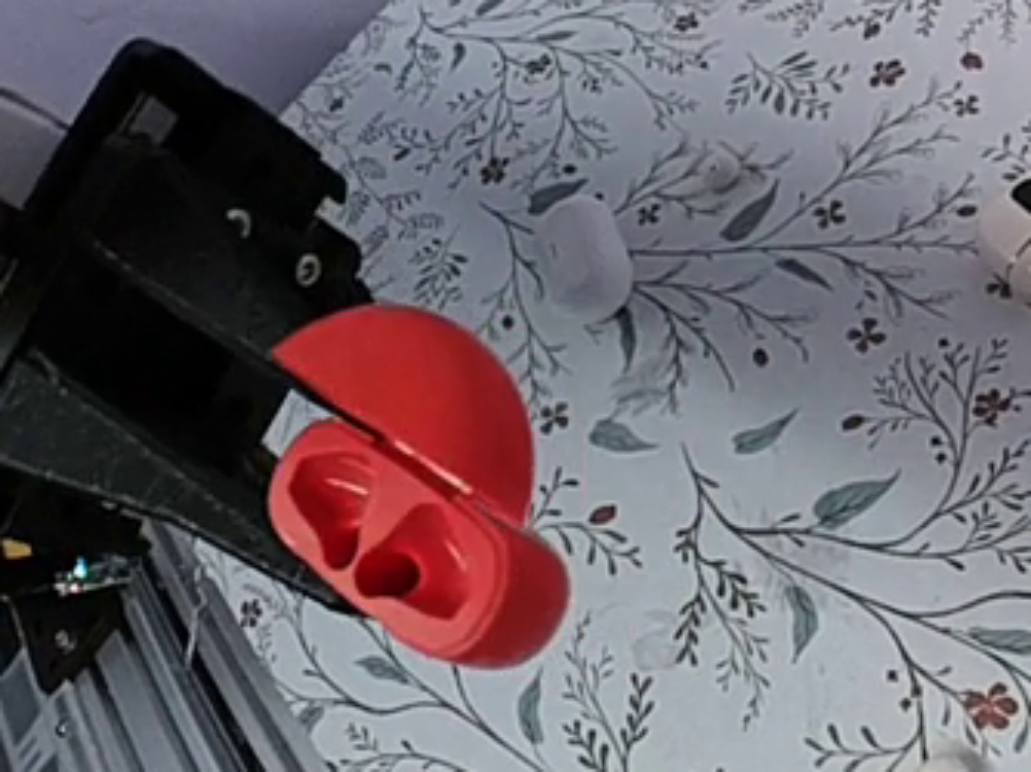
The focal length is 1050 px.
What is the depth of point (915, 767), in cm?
29.2
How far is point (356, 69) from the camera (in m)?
0.671
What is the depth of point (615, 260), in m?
0.443
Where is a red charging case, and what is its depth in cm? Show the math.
Position in the image: (399, 501)
Edges: (360, 310), (446, 658)
Size in pixels = sqrt((446 - 360)^2 + (658 - 310)^2) = 358 px
Real size: about 4.7 cm
Depth = focal length * real size / size in pixels = 1050 * 4.7 / 358 = 13.8 cm
